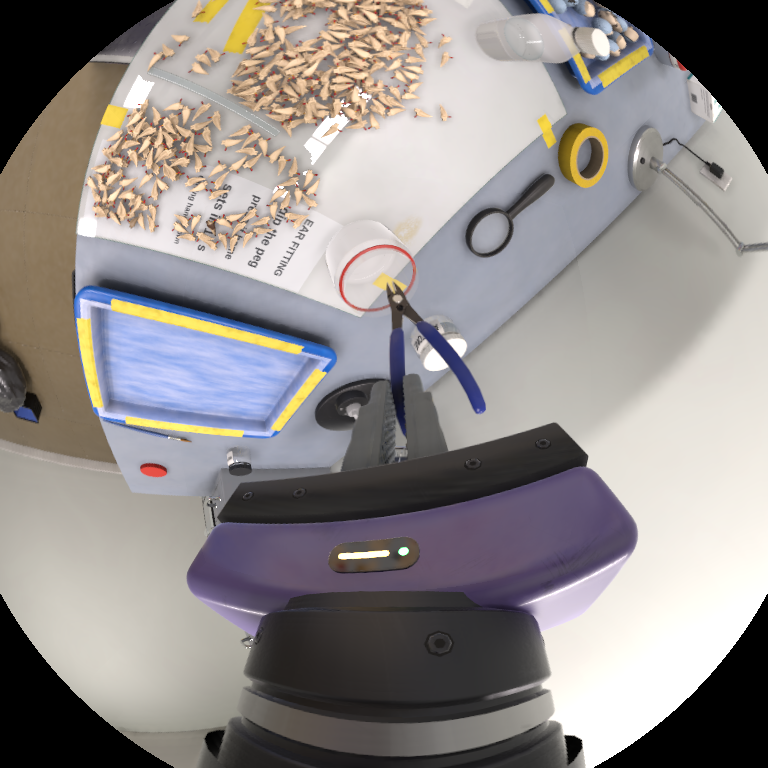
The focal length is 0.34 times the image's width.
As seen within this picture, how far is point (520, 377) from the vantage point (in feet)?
1.692

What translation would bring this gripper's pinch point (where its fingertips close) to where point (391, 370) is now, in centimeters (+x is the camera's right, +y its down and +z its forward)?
(-0.5, -1.6, 0.5)

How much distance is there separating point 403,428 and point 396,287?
4.68 inches

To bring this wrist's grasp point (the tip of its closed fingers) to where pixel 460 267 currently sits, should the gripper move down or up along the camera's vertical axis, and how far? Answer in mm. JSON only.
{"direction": "up", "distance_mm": 190}

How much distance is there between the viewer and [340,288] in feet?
0.833

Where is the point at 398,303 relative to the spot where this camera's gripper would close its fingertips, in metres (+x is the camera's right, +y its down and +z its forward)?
(0.001, -0.072, 0.024)

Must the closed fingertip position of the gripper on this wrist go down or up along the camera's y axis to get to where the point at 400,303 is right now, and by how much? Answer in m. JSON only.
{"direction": "up", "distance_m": 0.072}

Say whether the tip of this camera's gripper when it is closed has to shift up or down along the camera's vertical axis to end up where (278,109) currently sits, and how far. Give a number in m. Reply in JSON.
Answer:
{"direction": "up", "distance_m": 0.241}

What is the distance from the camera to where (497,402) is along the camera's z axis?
54.7cm

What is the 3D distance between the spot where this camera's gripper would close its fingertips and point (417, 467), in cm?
11.6

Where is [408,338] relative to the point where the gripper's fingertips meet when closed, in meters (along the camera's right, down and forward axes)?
(0.034, -0.091, 0.296)

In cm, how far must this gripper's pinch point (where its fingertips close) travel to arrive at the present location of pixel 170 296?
30.2

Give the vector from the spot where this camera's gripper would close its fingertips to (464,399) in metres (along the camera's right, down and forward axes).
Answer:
(0.181, 0.031, 0.423)

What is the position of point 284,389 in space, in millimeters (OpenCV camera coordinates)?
(-185, 10, 466)

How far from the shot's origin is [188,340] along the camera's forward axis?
297 mm

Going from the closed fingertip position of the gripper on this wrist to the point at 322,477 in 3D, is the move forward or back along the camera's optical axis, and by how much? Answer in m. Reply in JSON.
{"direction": "back", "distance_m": 0.109}

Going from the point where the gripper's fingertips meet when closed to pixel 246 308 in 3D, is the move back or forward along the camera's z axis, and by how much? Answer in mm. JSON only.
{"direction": "forward", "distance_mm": 121}

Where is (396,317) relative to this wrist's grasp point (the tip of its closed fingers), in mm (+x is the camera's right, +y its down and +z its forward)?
(-1, -59, 20)
